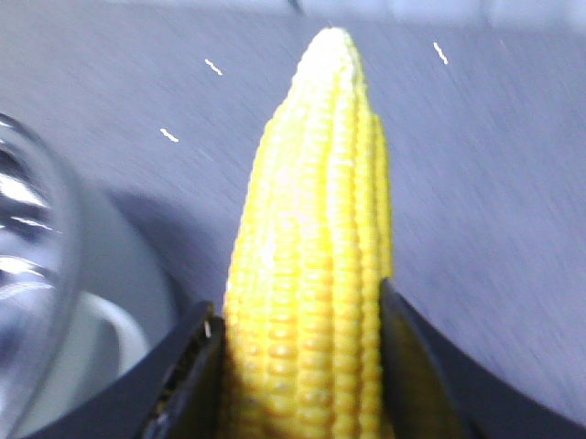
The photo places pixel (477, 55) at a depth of 0.433 meters.
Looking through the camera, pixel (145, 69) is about 0.493 meters away.
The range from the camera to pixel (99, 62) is 0.512 meters.
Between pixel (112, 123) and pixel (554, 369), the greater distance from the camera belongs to pixel (112, 123).
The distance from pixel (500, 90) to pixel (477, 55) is 0.051 meters.
